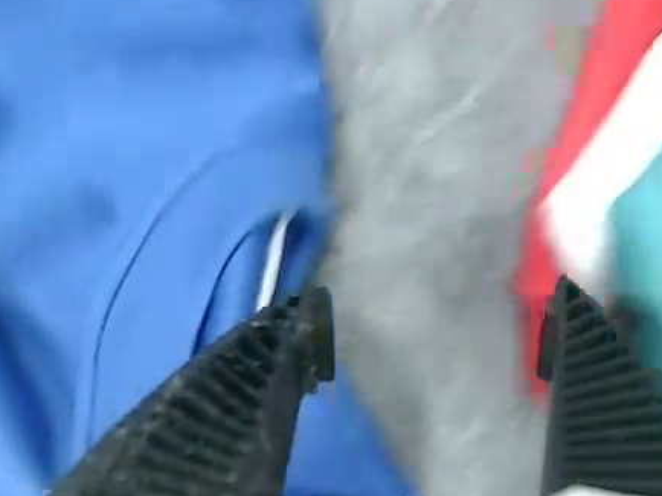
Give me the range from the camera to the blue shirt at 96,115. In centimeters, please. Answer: 17.7
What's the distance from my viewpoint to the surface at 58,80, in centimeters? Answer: 17.5
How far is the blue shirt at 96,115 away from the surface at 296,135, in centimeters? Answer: 5.0
